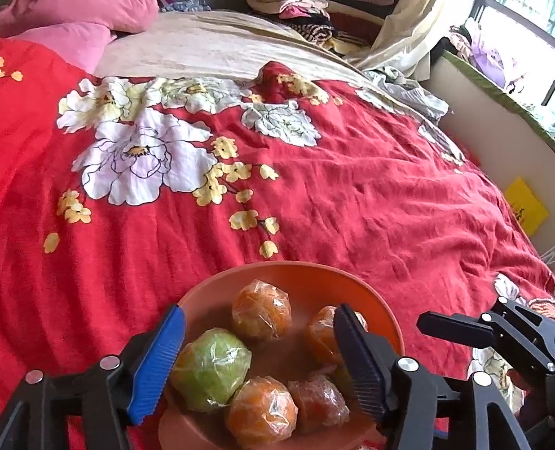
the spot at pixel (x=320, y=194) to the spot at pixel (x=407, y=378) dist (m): 0.214
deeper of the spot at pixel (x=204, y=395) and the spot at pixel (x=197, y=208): spot at pixel (x=197, y=208)
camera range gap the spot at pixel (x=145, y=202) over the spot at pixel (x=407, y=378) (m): 0.144
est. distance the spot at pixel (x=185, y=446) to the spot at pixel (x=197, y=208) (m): 0.176
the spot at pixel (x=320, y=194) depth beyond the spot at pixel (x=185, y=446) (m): 0.159
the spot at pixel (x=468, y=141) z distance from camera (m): 1.340
